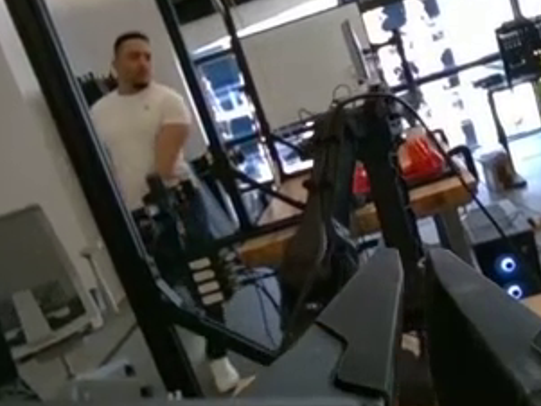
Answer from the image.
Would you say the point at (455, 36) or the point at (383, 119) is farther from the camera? the point at (455, 36)
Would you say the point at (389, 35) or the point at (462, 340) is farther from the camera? the point at (389, 35)
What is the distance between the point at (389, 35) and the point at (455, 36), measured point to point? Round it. 0.4 meters
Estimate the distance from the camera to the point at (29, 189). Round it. 3.0 meters
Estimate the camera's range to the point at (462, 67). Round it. 3.0 meters
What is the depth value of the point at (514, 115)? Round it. 2.9 meters
